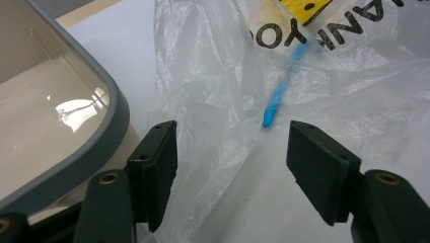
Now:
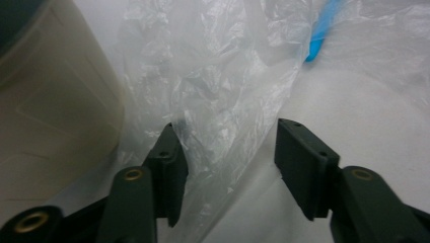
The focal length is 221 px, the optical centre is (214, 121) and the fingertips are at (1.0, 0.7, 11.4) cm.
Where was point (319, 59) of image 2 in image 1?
[275, 124]
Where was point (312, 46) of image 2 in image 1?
[267, 114]
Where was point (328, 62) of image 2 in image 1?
[282, 126]
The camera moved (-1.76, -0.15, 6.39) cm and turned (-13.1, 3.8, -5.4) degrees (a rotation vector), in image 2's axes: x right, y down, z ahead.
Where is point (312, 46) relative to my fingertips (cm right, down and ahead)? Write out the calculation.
Same point in image 1: (267, 114)
Lens distortion: small
With the camera's turn undone = (267, 114) rotated by (13.1, -3.8, 5.4) degrees = (256, 67)
Shift in x = 256 - 312 = -56 px
Pixels from centre = 256 - 214 = 42 px
Depth = (focal length * move right - pixels from centre * move ahead) / shift = (221 * (-1.76) - 42 * 6.39) / (-56) = (-388.96 - 268.38) / (-56) = -657.34 / (-56) = 11.7 cm
Right of the camera = (x - centre x) * depth / focal length = (312 - 214) * 11.7 / 221 = 5.2 cm
Down from the camera = (y - centre y) * depth / focal length = (46 - 121) * 11.7 / 221 = -4.0 cm
From the fingertips = (right, down, depth) - fingertips = (5.2, -4.0, 11.7) - (1.0, 0.7, 11.4) = (4.2, -4.7, 0.3) cm
Between the fingers? no
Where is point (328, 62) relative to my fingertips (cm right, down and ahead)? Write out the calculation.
Same point in image 1: (282, 126)
Lens distortion: small
With the camera's turn undone = (282, 126) rotated by (13.1, -3.8, 5.4) degrees = (269, 81)
Shift in x = 269 - 328 = -59 px
Pixels from centre = 269 - 214 = 55 px
Depth = (focal length * move right - pixels from centre * move ahead) / shift = (221 * (-1.76) - 55 * 6.39) / (-59) = (-388.96 - 351.45) / (-59) = -740.41 / (-59) = 12.5 cm
Right of the camera = (x - centre x) * depth / focal length = (328 - 214) * 12.5 / 221 = 6.4 cm
Down from the camera = (y - centre y) * depth / focal length = (62 - 121) * 12.5 / 221 = -3.3 cm
From the fingertips = (right, down, depth) - fingertips = (6.4, -3.3, 12.5) - (1.0, 0.7, 11.4) = (5.4, -4.0, 1.1) cm
Between the fingers? no
